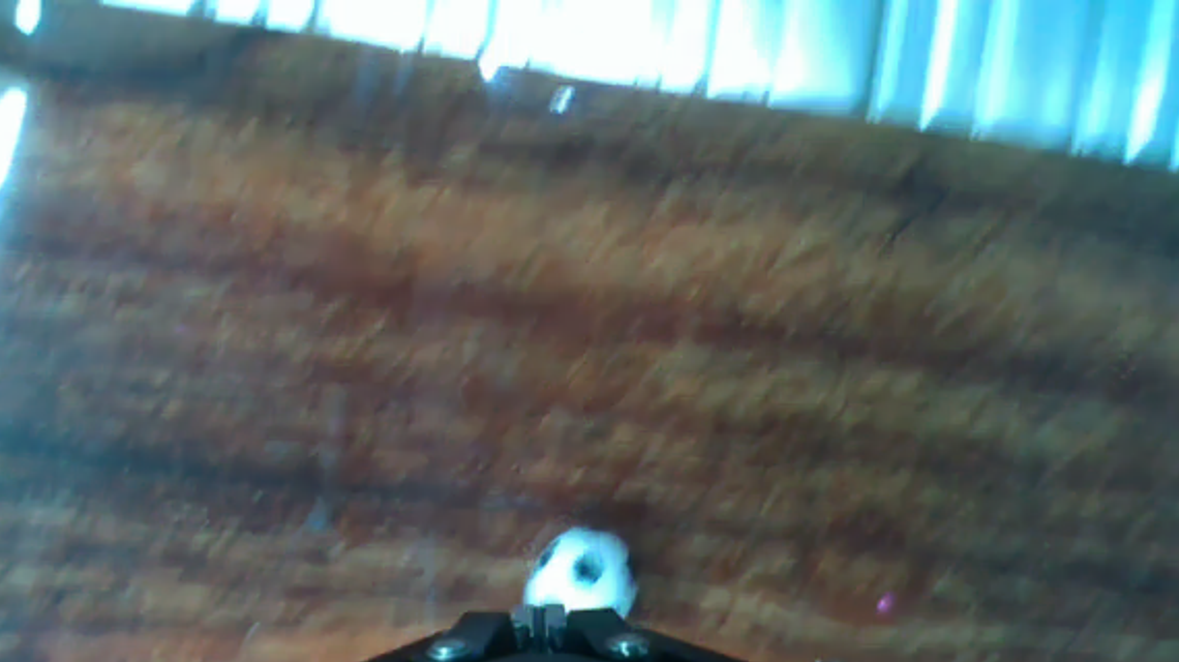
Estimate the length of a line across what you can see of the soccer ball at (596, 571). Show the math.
Real size ~ 3.3 cm
Edge pixels: (536, 564), (631, 576)
Apparent size = sqrt((631 - 536)**2 + (576 - 564)**2) = 96 px
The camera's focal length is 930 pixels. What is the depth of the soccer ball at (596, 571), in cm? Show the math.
Depth = focal length * real size / apparent size = 930 * 3.3 / 96 = 32.0 cm
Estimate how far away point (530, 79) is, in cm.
33.4
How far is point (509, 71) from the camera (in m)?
0.33
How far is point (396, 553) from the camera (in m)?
0.34
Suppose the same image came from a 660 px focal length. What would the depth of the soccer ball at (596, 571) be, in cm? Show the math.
Depth = focal length * real size / apparent size = 660 * 3.3 / 96 = 22.7 cm
